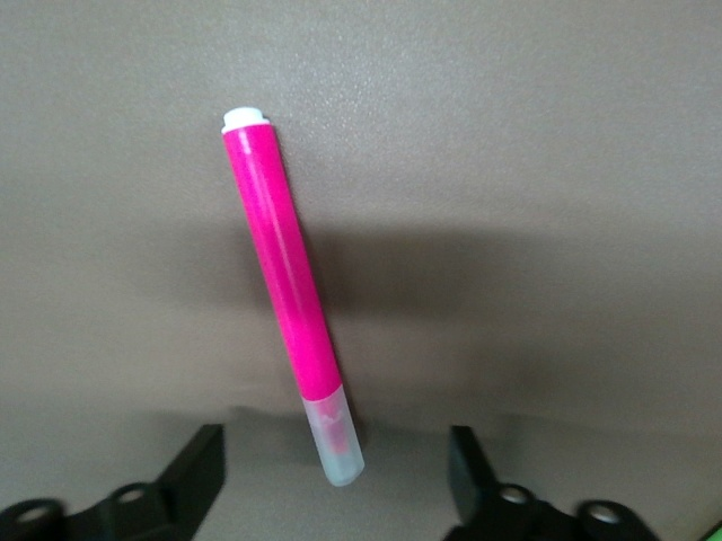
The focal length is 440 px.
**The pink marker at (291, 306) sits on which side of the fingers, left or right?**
Left, I think.

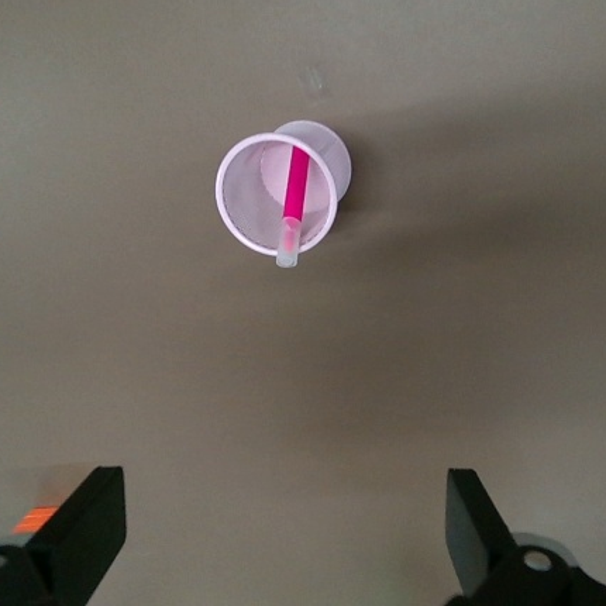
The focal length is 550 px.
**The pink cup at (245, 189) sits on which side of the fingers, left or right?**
Left, I think.

